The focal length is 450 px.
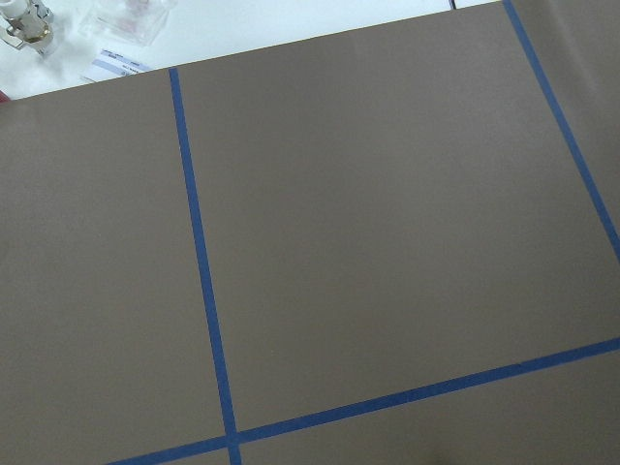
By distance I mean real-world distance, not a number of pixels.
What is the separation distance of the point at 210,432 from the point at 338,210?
0.788 ft

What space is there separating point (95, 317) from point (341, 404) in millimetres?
248

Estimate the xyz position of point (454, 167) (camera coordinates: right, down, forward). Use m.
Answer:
(0.151, -0.071, 0.471)

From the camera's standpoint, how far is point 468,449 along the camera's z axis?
39.3cm

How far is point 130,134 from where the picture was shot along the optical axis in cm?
49.3

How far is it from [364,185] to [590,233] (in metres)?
0.23

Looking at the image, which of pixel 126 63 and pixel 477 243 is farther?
pixel 126 63

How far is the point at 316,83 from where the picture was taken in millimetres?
506

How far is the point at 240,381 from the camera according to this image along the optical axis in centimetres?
41.4

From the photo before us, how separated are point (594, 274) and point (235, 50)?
19.46 inches

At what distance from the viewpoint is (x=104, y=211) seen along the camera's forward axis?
46.7 cm

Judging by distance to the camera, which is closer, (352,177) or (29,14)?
(352,177)

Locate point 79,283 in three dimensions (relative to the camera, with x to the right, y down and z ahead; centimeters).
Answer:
(-22.7, 4.7, 44.4)

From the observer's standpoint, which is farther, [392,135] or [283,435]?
[392,135]

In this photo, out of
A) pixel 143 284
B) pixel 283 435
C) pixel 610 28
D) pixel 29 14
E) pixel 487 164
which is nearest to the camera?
pixel 283 435

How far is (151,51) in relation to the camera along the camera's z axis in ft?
2.00

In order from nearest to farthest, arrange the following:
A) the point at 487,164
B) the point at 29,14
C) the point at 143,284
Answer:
1. the point at 143,284
2. the point at 487,164
3. the point at 29,14

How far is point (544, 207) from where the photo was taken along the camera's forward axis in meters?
0.46

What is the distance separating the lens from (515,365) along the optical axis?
412 mm

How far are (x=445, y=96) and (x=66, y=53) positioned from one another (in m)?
0.51

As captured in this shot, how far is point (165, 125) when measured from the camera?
0.49 meters

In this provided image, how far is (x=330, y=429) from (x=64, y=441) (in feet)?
0.78

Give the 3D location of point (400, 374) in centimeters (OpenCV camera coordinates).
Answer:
(8.2, 12.7, 41.2)
